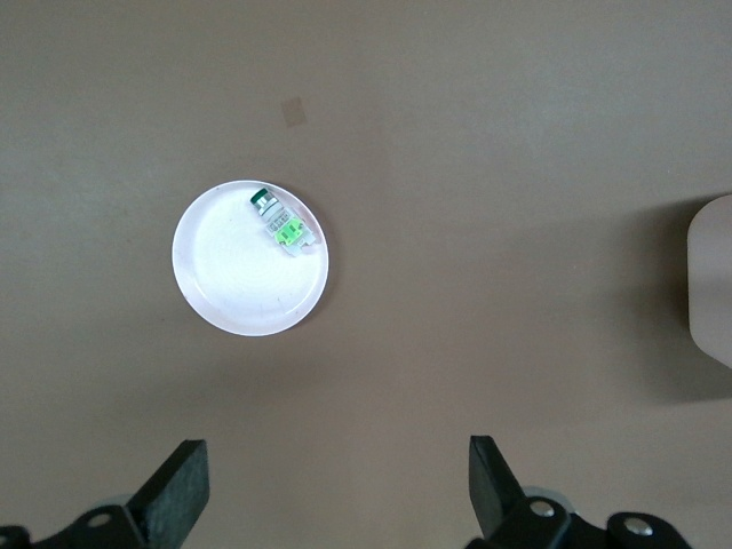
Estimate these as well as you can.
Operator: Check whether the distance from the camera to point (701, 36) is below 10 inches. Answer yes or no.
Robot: no
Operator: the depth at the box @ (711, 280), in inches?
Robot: Depth: 19.0 inches.
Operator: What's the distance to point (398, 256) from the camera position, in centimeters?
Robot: Close to 53.7 centimeters.
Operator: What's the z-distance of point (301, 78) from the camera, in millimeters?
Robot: Somewhere near 503 millimeters.
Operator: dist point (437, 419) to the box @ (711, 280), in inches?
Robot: They're about 13.8 inches apart.
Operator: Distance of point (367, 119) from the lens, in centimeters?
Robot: Approximately 50.9 centimeters.
